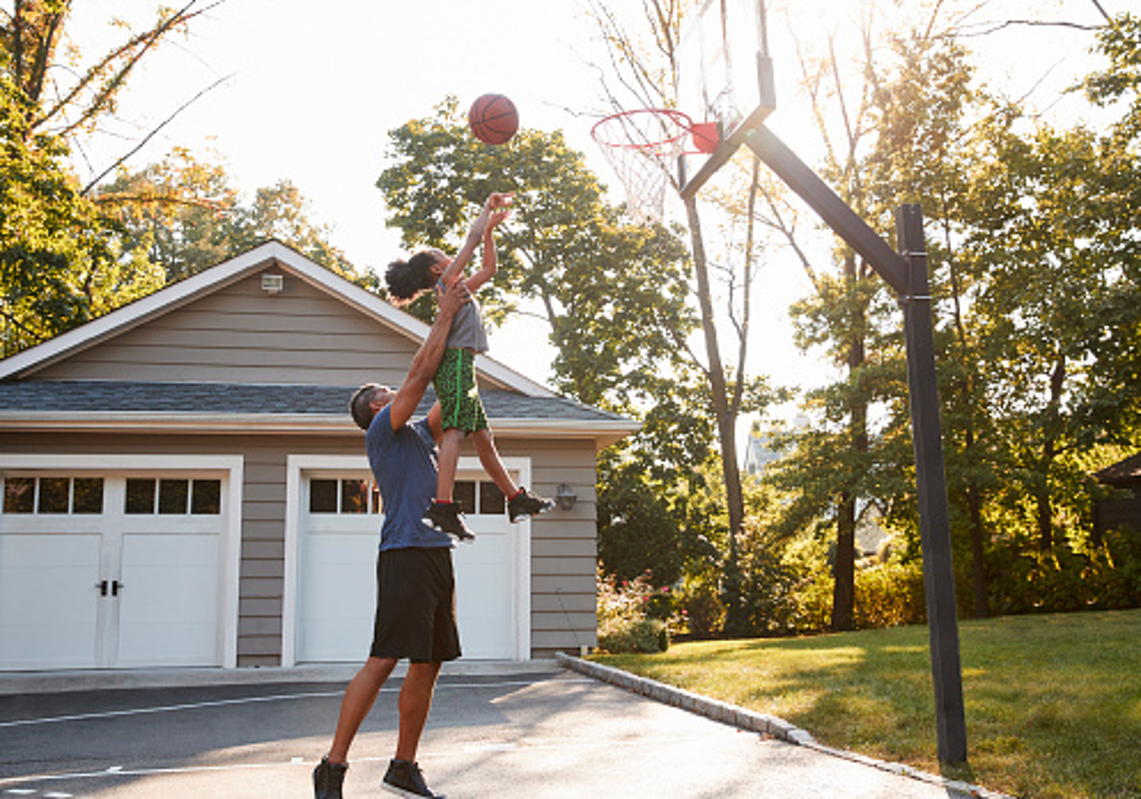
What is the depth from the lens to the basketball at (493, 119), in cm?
518.4
